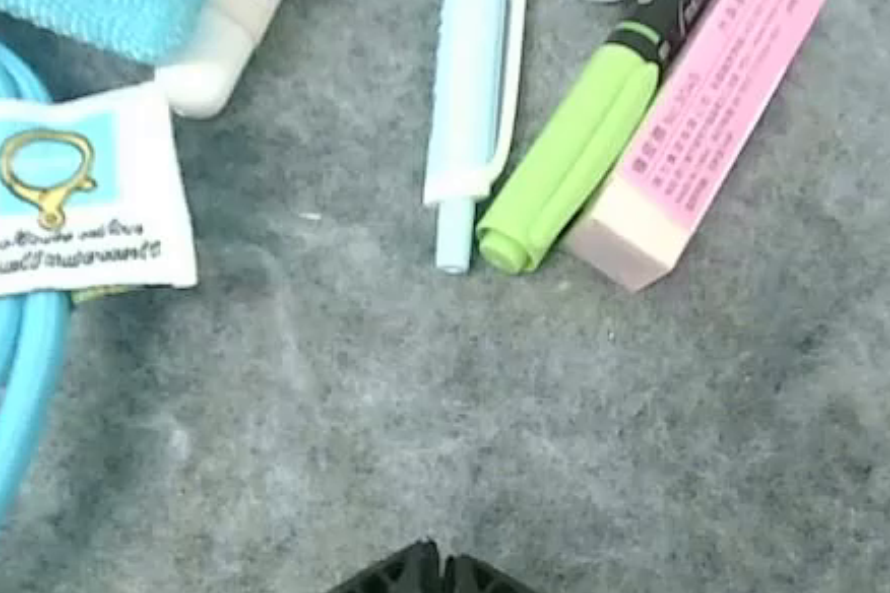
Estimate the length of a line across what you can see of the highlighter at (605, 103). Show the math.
Real size ≈ 1.2 cm
Edges: (575, 83), (638, 125)
Size in pixels = √((638 - 575)² + (125 - 83)²) = 76 px
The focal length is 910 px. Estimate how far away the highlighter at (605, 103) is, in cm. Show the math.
Depth = focal length × real size / size in pixels = 910 × 1.2 / 76 = 14.4 cm
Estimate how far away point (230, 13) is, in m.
0.14
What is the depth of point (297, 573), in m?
0.13
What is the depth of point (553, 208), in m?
0.14
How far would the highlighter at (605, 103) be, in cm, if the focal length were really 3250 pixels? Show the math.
Depth = focal length × real size / size in pixels = 3250 × 1.2 / 76 = 51.3 cm
